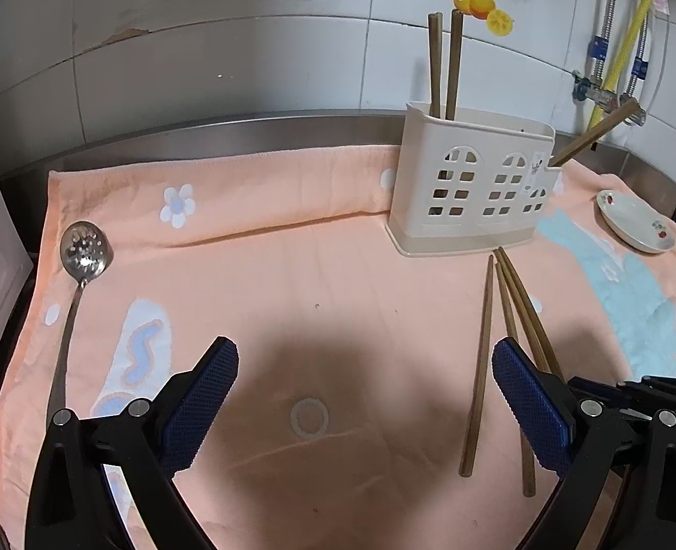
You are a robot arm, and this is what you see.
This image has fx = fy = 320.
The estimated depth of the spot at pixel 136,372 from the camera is 0.20 meters.
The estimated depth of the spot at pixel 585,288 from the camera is 0.29 meters.
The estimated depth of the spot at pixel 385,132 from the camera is 0.32 meters.
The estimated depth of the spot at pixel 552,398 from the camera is 0.07 meters.
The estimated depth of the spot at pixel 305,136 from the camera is 0.30 meters.
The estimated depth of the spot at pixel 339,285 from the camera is 0.28 meters.
